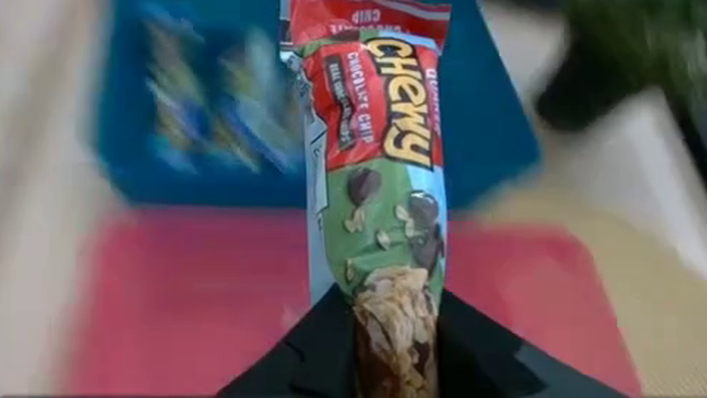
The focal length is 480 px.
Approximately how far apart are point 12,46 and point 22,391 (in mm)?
225

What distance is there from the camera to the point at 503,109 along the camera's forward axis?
0.328 meters

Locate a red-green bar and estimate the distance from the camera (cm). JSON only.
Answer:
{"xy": [380, 171], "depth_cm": 9.4}

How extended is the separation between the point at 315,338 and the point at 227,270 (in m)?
0.209

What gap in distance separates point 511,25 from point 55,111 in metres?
0.426

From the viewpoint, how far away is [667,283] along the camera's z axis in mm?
376

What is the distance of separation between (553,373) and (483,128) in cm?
29.1

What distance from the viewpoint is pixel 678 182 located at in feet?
1.477

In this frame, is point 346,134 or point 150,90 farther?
point 150,90

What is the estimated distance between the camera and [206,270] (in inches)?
10.57

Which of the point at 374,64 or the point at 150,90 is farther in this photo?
the point at 150,90

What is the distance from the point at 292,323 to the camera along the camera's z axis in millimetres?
268

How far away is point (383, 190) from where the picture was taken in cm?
9.3

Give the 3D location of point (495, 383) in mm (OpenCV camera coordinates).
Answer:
(19, 24, 62)

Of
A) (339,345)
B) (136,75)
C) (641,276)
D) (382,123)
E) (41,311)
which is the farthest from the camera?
(641,276)

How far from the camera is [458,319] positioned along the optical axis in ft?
0.274

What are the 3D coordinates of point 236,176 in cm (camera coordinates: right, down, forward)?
(-5.7, -1.1, 23.2)

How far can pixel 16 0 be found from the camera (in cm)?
32.9
